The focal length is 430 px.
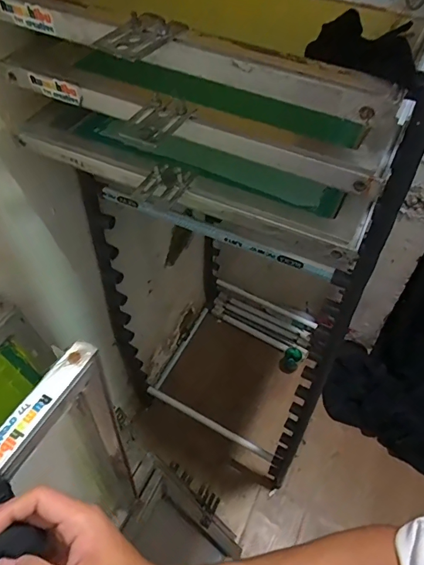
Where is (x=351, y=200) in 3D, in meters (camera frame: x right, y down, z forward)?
(0.155, -0.091, 0.472)

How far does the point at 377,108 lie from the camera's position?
1.119ft

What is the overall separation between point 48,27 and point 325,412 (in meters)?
1.419

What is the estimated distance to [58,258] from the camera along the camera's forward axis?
2.713ft

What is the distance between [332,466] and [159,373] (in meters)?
0.680

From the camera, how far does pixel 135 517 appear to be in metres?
0.926

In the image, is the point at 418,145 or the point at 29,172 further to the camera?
the point at 29,172

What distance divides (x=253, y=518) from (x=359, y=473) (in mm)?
399

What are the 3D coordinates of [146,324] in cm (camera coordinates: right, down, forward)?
(-19.7, 12.7, 129.3)

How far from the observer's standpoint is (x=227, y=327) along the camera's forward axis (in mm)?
1726

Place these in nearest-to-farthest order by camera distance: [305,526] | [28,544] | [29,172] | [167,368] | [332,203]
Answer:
[28,544], [332,203], [29,172], [305,526], [167,368]

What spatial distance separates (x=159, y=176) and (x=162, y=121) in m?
0.068

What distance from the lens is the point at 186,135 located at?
0.452 meters

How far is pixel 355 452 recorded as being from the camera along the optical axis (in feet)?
4.773

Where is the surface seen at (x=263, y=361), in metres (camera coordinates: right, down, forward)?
(0.200, 0.308, 1.644)

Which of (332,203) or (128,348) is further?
(128,348)

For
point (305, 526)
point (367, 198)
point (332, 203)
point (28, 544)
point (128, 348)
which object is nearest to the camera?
point (28, 544)

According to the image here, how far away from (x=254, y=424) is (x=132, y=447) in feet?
1.991

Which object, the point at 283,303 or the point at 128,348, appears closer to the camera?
the point at 128,348

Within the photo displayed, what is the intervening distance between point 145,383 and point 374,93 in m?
1.198

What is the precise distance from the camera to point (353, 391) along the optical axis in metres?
1.464

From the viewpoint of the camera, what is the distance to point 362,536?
0.363 meters

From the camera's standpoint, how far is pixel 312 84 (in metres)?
0.348
